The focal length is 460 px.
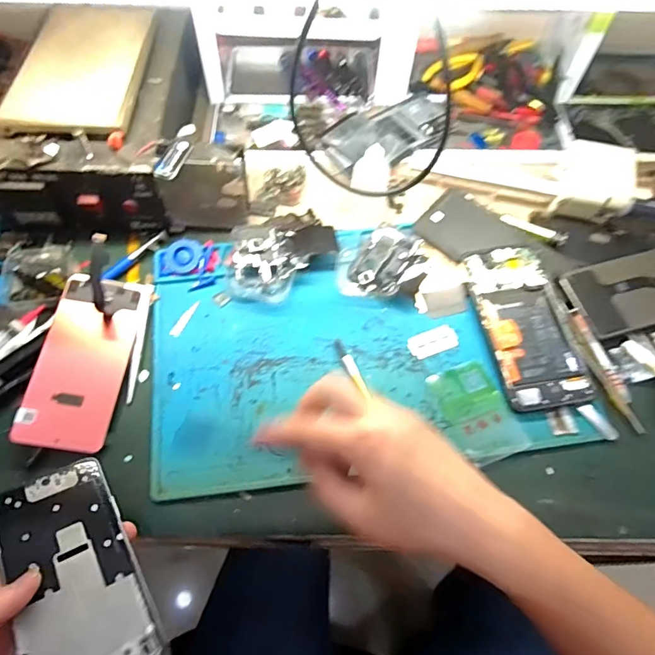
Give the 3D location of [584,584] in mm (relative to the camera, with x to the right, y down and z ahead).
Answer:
(139, 139, 251)

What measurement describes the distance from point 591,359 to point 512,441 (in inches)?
4.42

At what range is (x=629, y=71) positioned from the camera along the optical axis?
2.101 feet

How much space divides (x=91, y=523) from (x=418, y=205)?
1.413 ft

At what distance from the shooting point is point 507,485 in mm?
369

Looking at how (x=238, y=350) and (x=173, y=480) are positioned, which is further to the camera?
(x=238, y=350)

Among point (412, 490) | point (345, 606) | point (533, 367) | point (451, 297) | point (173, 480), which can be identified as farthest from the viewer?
point (345, 606)

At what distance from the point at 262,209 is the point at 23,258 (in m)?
0.248

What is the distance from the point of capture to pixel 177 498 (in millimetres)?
349

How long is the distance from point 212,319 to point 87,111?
240 mm

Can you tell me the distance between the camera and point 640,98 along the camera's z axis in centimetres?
59.9

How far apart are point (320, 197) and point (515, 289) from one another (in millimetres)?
226

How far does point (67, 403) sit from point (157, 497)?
0.366 ft

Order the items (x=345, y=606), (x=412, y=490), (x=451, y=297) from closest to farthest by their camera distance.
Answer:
(x=412, y=490), (x=451, y=297), (x=345, y=606)

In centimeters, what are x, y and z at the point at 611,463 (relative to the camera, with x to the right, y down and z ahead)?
(23.1, 11.2, 38.5)

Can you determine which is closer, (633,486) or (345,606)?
(633,486)

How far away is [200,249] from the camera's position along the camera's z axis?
453 millimetres

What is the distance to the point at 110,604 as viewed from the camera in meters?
0.278

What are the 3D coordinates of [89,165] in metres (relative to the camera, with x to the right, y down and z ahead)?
(-0.212, -0.143, 0.406)

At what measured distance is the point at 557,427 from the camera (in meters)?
0.394

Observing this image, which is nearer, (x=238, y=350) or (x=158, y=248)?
(x=238, y=350)

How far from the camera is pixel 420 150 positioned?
1.766 feet

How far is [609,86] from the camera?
618mm
